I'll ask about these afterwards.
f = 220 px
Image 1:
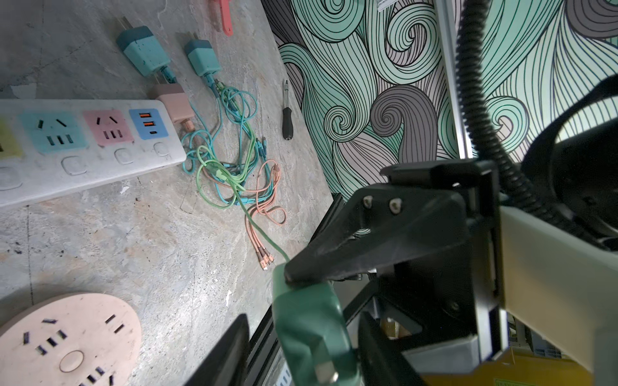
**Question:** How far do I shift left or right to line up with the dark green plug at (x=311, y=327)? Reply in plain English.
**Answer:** 3 mm to the right.

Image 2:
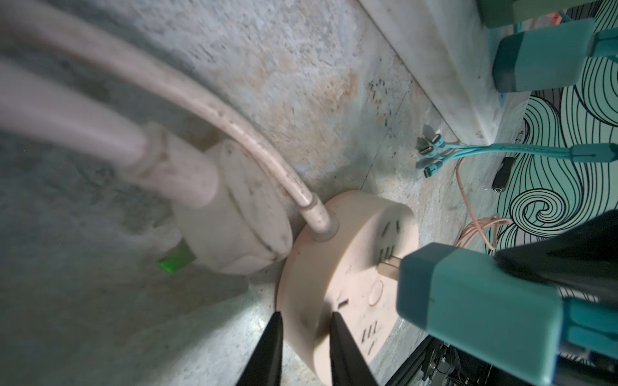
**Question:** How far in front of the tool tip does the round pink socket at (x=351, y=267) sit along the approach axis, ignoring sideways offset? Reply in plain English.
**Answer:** 12 mm in the pointing direction.

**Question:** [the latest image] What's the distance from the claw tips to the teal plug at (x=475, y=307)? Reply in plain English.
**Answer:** The teal plug at (x=475, y=307) is 64 mm away.

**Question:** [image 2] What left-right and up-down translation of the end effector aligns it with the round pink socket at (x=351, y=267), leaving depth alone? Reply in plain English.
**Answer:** Correction is 22 mm to the right and 19 mm up.

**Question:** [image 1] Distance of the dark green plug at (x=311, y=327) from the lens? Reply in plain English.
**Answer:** Around 81 mm.

